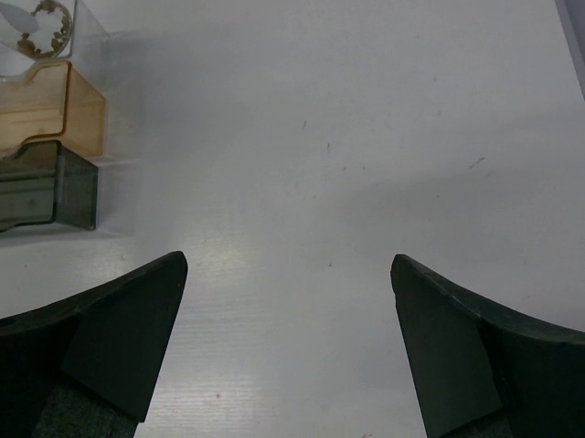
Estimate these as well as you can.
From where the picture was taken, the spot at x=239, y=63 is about 404 millimeters away.
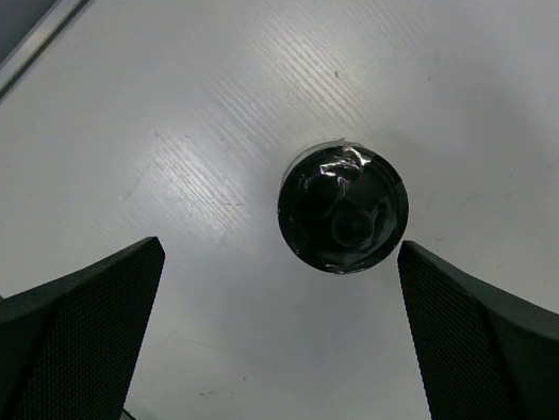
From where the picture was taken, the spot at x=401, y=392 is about 322 millimeters away.
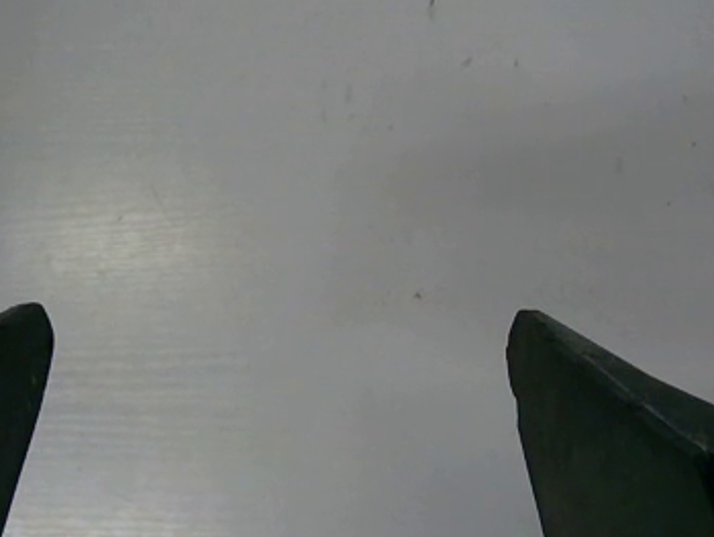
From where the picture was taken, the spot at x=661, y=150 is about 331 millimeters away.
